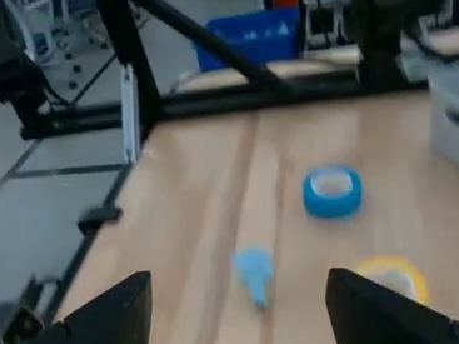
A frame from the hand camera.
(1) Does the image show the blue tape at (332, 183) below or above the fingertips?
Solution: The blue tape at (332, 183) appears above the fingertips in the image.
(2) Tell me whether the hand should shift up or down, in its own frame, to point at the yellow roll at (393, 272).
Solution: It's down in the gripper's frame.
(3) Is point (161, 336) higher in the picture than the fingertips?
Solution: No.
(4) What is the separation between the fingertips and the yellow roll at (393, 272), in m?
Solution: Looks like 0.281 meters.
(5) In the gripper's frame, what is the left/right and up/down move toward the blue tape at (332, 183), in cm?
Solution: Move 13.3 centimeters to the right and 6.7 centimeters down.
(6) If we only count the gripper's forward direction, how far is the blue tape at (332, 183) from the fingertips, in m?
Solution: Looks like 0.334 meters.
